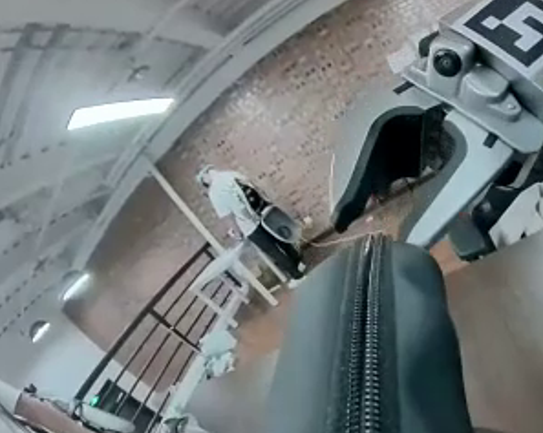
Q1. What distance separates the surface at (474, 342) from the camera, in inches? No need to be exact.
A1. 12 in

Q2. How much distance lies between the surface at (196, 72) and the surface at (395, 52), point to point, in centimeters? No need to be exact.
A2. 224 cm

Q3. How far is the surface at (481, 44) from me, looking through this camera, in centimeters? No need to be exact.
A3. 13 cm

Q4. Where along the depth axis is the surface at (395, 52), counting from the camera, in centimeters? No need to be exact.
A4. 293 cm

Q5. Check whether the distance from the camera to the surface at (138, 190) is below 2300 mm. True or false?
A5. false

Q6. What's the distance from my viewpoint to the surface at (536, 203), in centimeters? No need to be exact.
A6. 62 cm

